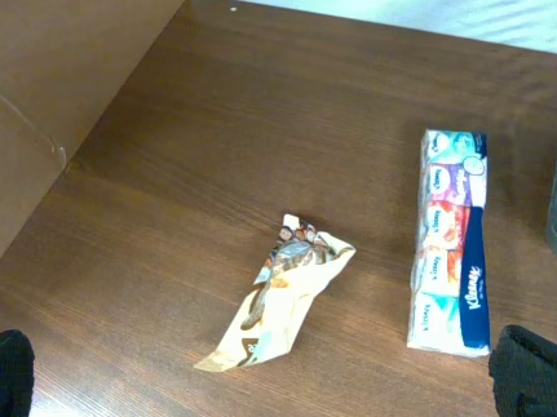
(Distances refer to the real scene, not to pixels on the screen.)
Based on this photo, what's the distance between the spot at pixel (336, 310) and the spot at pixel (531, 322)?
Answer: I get 0.218 m.
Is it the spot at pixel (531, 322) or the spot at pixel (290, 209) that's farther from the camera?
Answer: My answer is the spot at pixel (290, 209).
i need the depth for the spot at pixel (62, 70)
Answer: 0.618 m or so.
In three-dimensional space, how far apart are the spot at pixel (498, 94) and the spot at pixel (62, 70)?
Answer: Best guess: 0.640 m.
